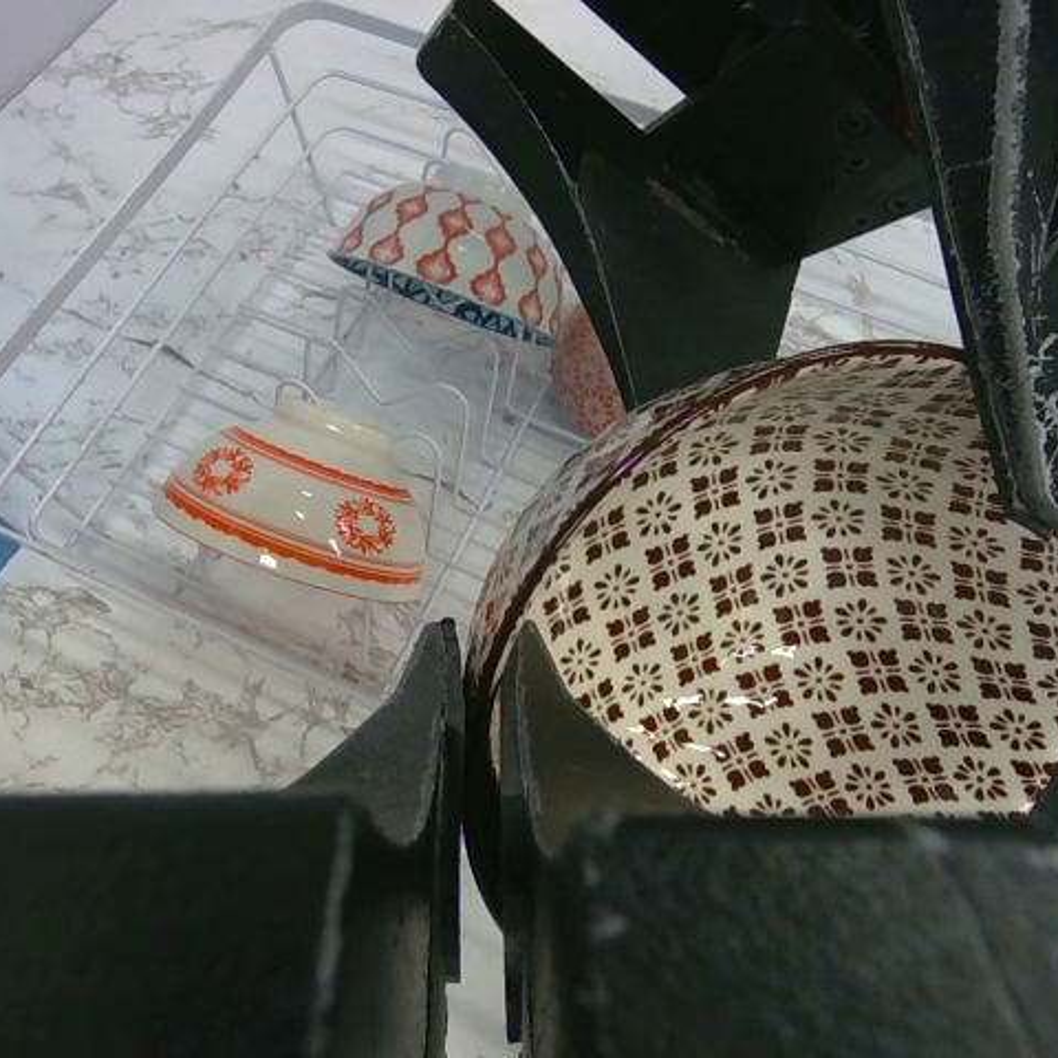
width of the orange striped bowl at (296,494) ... 9.4 centimeters
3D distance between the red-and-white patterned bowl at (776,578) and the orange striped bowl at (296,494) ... 19.2 centimeters
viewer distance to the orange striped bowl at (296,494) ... 31.2 centimeters
